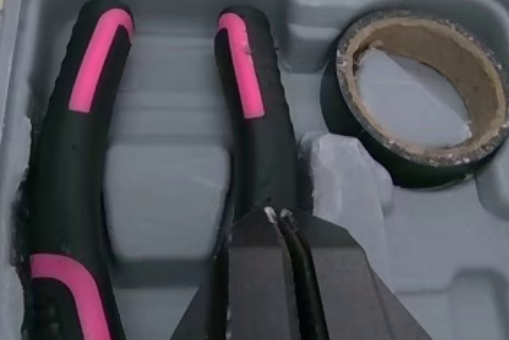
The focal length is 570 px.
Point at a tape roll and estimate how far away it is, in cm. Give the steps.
Pixel: (438, 42)
Opposite edges: (343, 35), (490, 155)
Span in the image = √((490 - 343)² + (155 - 35)²) = 190 px
Actual span ≈ 4.2 cm
Distance = focal length · actual span / span in the image = 570 · 4.2 / 190 = 12.6 cm
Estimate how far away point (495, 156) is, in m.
0.127
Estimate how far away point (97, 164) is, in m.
0.112
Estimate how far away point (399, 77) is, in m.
0.136
